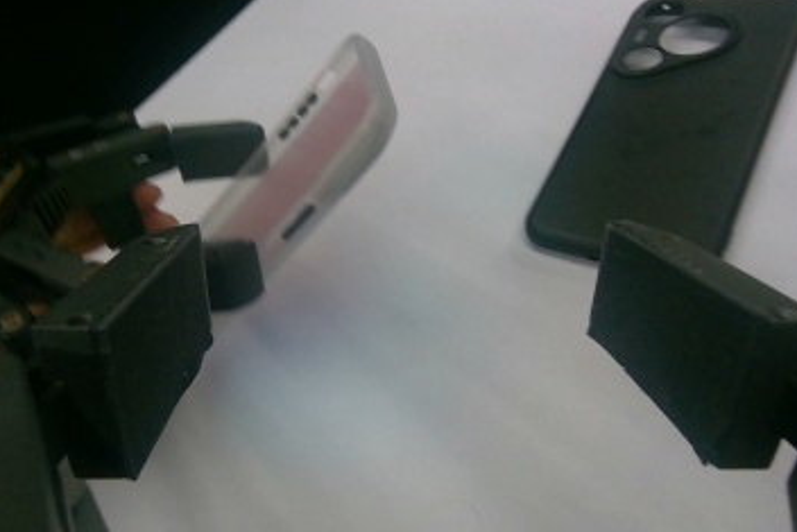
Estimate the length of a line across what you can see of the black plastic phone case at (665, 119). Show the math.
Real size ≈ 7.8 cm
Edge pixels: (592, 93), (758, 153)
Size in pixels = √((758 - 592)² + (153 - 93)²) = 177 px
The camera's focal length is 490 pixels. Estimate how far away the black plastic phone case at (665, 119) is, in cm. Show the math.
Distance from the camera = focal length · real size / size in pixels = 490 · 7.8 / 177 = 21.6 cm
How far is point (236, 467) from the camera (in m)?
0.229
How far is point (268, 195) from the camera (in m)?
0.174
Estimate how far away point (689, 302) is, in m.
0.074
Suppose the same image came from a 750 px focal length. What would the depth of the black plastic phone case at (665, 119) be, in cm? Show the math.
Distance from the camera = focal length · real size / size in pixels = 750 · 7.8 / 177 = 33.1 cm
